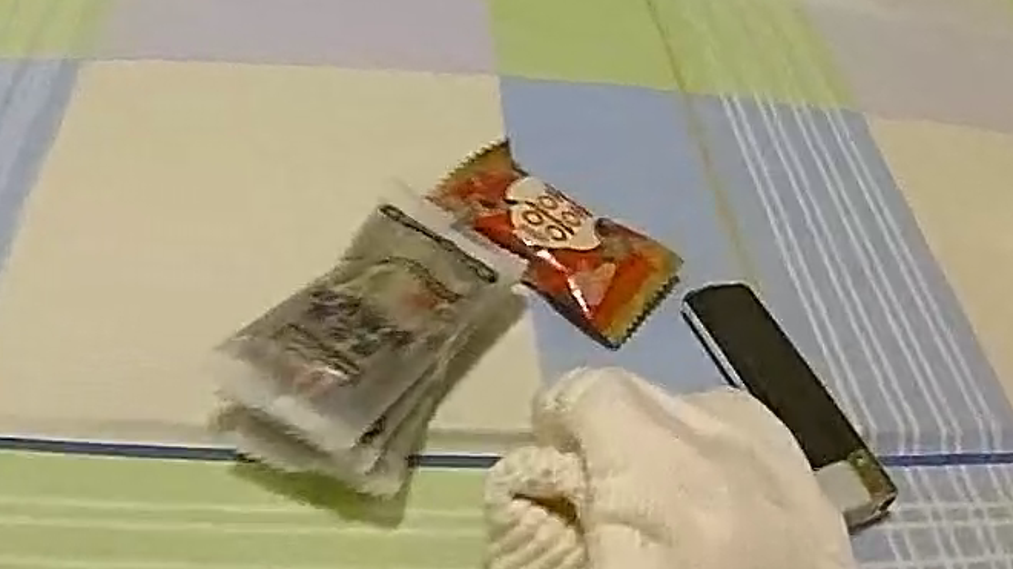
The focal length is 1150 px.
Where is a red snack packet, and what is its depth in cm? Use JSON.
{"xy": [607, 273], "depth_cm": 32.1}
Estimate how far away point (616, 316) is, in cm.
31.6
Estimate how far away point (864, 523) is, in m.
0.284
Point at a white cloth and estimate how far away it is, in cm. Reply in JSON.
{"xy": [666, 557], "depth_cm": 21.5}
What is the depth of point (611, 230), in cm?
33.1
